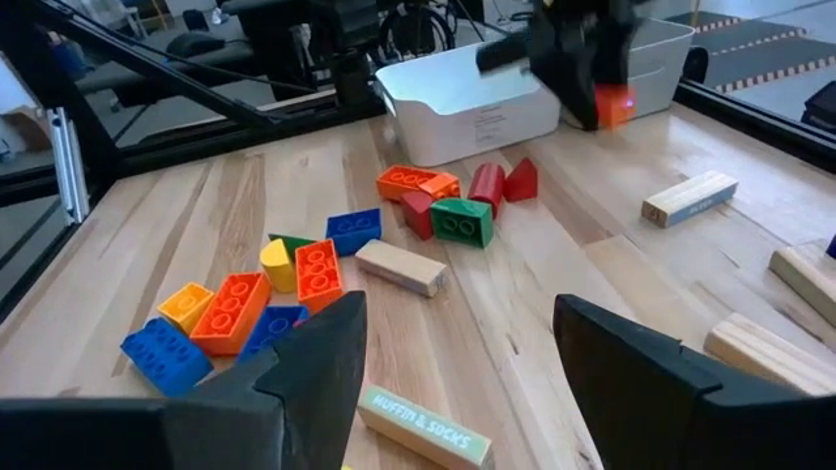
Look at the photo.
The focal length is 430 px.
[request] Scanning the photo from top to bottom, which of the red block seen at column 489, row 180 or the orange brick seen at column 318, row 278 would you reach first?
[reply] the red block
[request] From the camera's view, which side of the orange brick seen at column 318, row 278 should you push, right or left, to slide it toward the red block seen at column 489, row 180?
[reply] left
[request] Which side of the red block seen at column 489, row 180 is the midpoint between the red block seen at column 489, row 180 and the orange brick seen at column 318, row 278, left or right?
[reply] left
